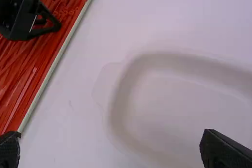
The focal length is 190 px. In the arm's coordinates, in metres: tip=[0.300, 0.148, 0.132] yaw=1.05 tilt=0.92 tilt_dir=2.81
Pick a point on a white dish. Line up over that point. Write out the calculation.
White dish: pixel (181, 107)
Going straight down, the gripper lands at: (143, 152)
Offset right in the picture ~ 0.054 m
Offset up in the picture ~ 0.054 m
Picture right, in the arm's axes = (cos(yaw), sin(yaw)) = (cos(1.05), sin(1.05)) = (0.498, 0.867)
Picture up, in the arm's axes = (-sin(yaw), cos(yaw)) = (-0.867, 0.498)
Move = offset right * picture right + offset up * picture up = 0.054 * (0.498, 0.867) + 0.054 * (-0.867, 0.498) = (-0.020, 0.074) m
New position = tip + move = (0.300, 0.148) + (-0.020, 0.074) = (0.280, 0.222) m
Distance to move = sqrt((-0.020)**2 + 0.074**2) = 0.077 m
Lined up before moving (within 0.02 m)? 0.077 >= 0.02, so no
